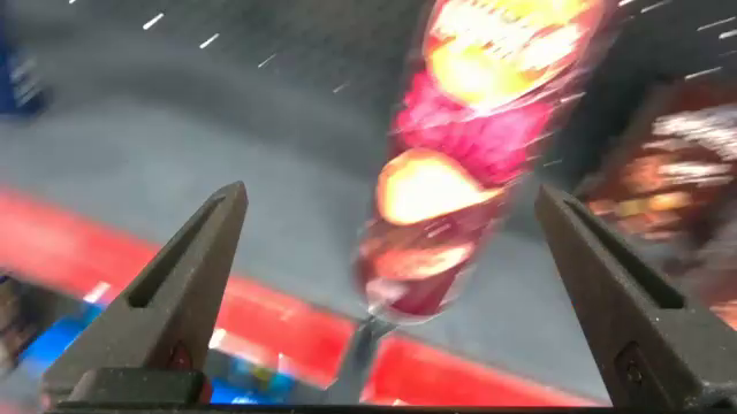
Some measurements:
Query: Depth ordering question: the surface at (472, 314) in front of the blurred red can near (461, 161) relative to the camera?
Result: no
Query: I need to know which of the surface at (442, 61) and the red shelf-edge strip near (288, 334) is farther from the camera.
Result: the red shelf-edge strip near (288, 334)
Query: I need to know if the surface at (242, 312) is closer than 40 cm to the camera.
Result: yes
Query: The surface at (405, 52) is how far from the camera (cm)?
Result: 41.7 cm
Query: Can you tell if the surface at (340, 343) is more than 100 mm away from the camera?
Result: yes
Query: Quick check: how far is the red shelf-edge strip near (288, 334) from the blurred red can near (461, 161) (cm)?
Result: 14.1 cm
